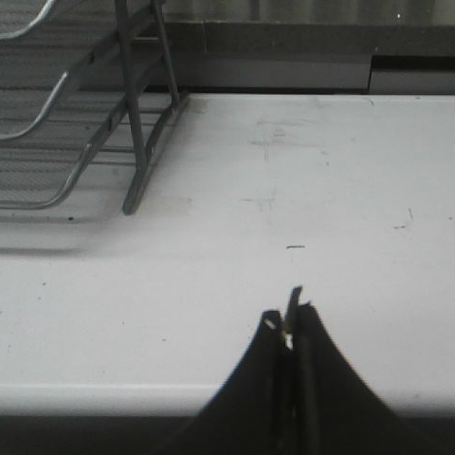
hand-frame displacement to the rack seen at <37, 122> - 17.1 cm left, 1.8 cm up, 22.2 cm forward.
